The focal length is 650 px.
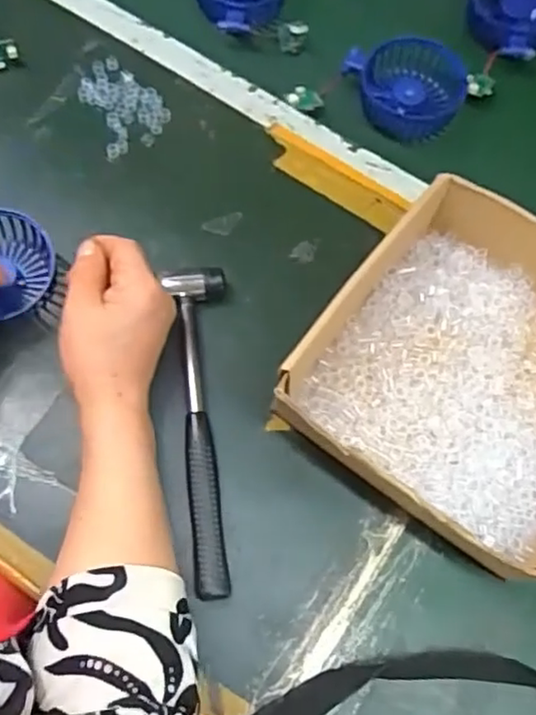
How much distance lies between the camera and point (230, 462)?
1.510 feet

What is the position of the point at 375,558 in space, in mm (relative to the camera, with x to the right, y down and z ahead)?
(73, 138, 443)

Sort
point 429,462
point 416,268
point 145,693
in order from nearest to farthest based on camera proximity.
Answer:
point 145,693 → point 429,462 → point 416,268

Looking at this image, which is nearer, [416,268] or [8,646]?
[8,646]

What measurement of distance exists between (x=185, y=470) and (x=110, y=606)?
0.117 meters

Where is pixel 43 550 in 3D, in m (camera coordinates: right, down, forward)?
(-0.150, 0.129, 0.410)

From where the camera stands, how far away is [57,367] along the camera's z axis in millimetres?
464

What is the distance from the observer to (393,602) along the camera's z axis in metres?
0.434

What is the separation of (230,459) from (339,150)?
282 millimetres

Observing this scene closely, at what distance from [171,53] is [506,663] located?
54.3cm

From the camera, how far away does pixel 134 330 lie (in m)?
0.410

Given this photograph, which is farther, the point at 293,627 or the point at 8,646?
the point at 293,627

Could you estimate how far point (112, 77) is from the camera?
1.806 feet

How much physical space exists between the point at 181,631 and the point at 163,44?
0.487 m

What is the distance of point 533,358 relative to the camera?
0.498 metres

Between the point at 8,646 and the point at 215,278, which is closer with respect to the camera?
the point at 8,646

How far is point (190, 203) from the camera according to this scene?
53.1 cm

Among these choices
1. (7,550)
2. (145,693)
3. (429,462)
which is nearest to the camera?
(145,693)

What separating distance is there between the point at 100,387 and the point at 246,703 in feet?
0.729

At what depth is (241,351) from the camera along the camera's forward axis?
491mm

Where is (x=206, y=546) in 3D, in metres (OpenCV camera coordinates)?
(-0.041, 0.127, 0.423)

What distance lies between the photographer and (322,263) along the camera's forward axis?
0.525 meters

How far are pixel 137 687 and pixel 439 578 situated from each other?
22.1 centimetres
